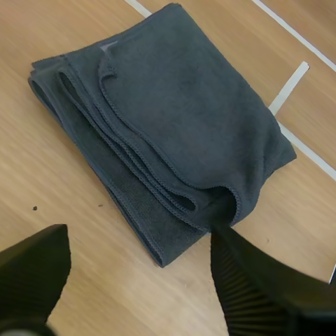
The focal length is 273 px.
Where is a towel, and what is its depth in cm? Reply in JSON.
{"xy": [171, 134], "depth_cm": 24.6}
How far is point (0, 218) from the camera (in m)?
0.19
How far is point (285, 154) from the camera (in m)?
0.27
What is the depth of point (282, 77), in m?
0.34
